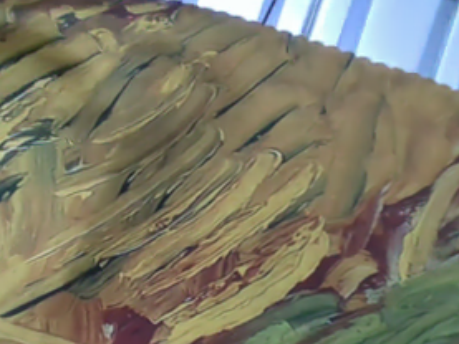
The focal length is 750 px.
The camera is 35.0 cm above the table.
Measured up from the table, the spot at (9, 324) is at 0.0 cm.
